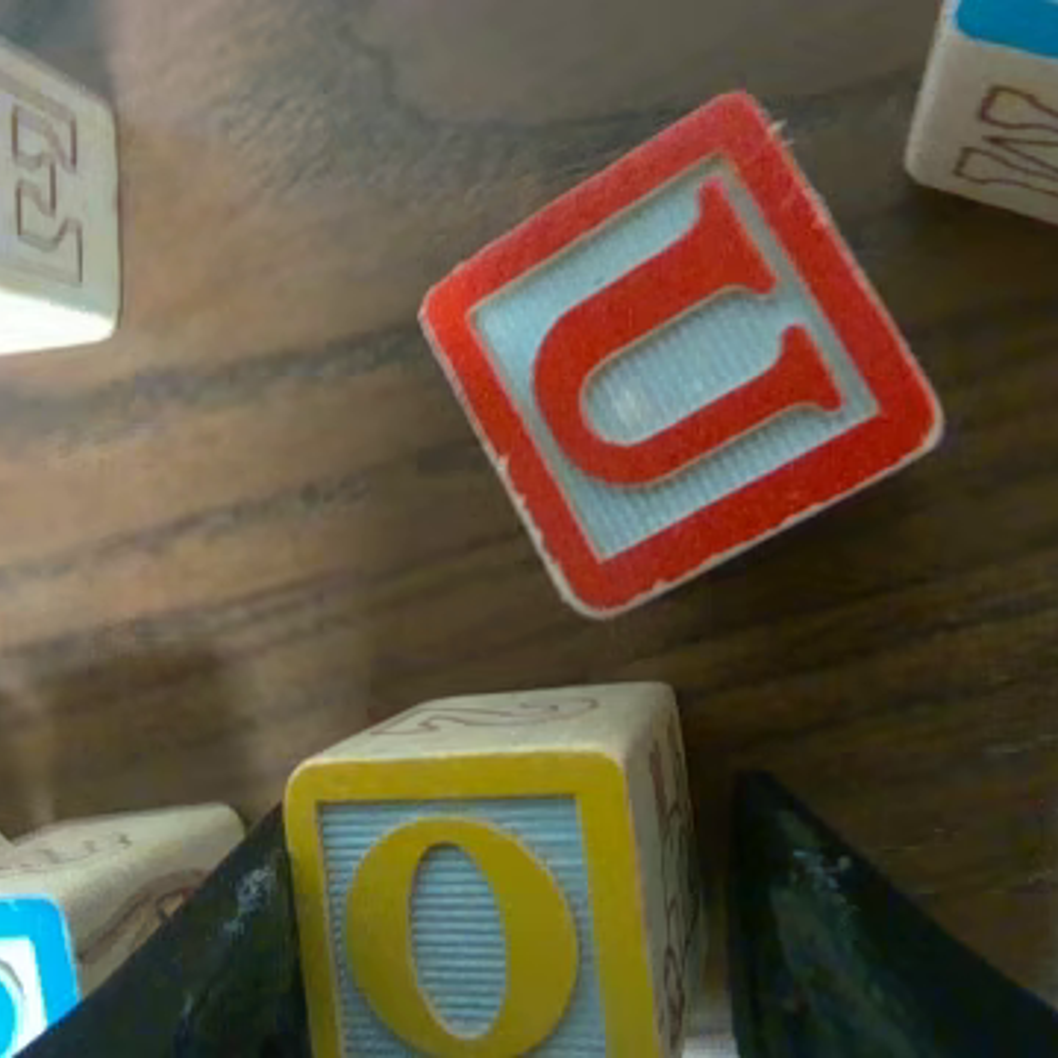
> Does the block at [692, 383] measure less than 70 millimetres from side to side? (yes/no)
Yes.
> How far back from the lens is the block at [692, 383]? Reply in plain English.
The depth of the block at [692, 383] is 0.071 metres.
